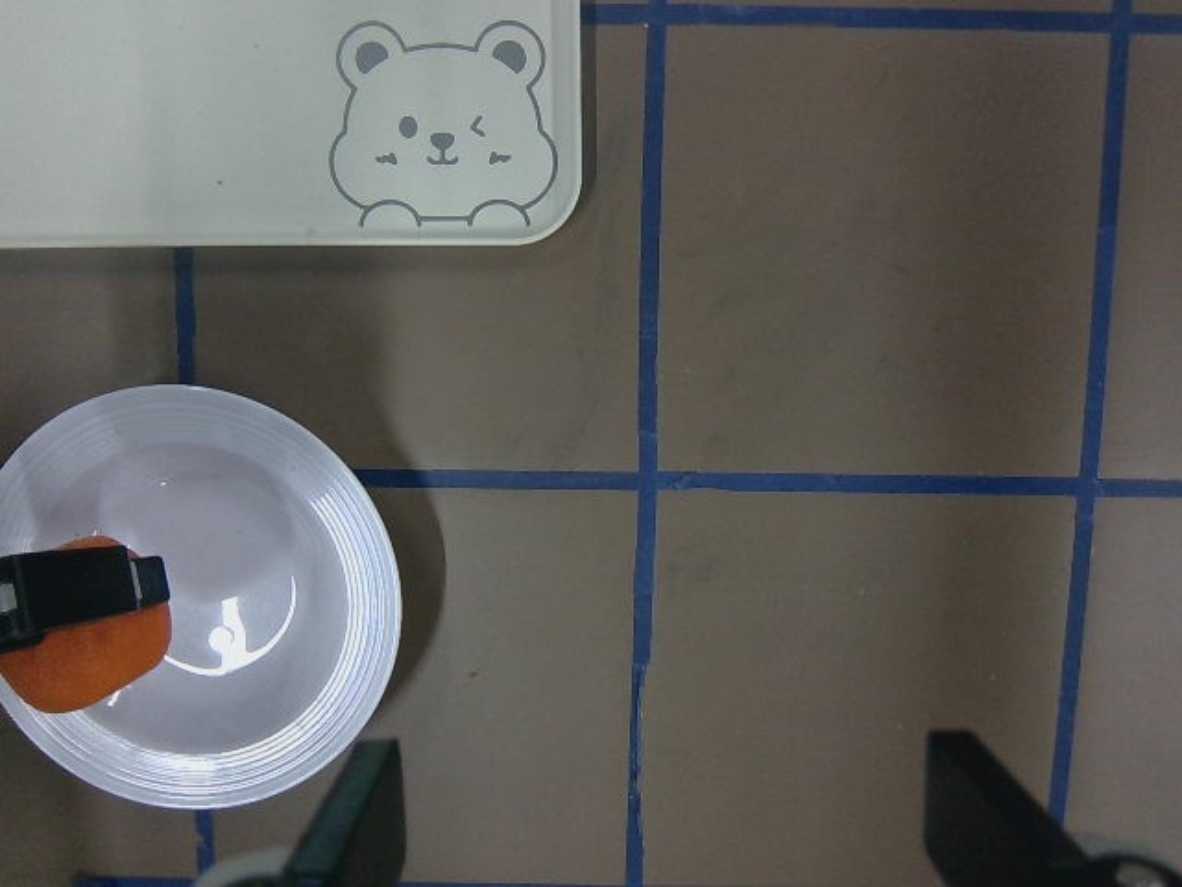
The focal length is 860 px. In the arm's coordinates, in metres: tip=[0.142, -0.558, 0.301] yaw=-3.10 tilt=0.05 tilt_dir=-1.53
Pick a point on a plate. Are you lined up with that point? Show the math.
Plate: pixel (204, 479)
Spot straight below the gripper: (619, 517)
Offset right in the image: about -0.217 m
Offset up in the image: about 0.028 m
Image right, in the arm's axes = (cos(yaw), sin(yaw)) = (cos(-3.10), sin(-3.10)) = (-0.999, -0.042)
Image up, in the arm's axes = (-sin(yaw), cos(yaw)) = (0.042, -0.999)
Move = offset right * image right + offset up * image up = -0.217 * (-0.999, -0.042) + 0.028 * (0.042, -0.999) = (0.218, -0.019) m
New position = tip + move = (0.142, -0.558) + (0.218, -0.019) = (0.360, -0.577) m
Length of the move = sqrt(0.218^2 + (-0.019)^2) = 0.219 m
Lined up (within 0.02 m)? 0.219 >= 0.02, so no
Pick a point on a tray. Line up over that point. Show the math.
Tray: pixel (170, 121)
Spot straight below the gripper: (619, 517)
Offset right in the image: about -0.224 m
Offset up in the image: about 0.212 m
Image right, in the arm's axes = (cos(yaw), sin(yaw)) = (cos(-3.10), sin(-3.10)) = (-0.999, -0.042)
Image up, in the arm's axes = (-sin(yaw), cos(yaw)) = (0.042, -0.999)
Move = offset right * image right + offset up * image up = -0.224 * (-0.999, -0.042) + 0.212 * (0.042, -0.999) = (0.233, -0.202) m
New position = tip + move = (0.142, -0.558) + (0.233, -0.202) = (0.375, -0.760) m
Length of the move = sqrt(0.233^2 + (-0.202)^2) = 0.308 m
Lined up before moving (within 0.02 m)? 0.308 >= 0.02, so no
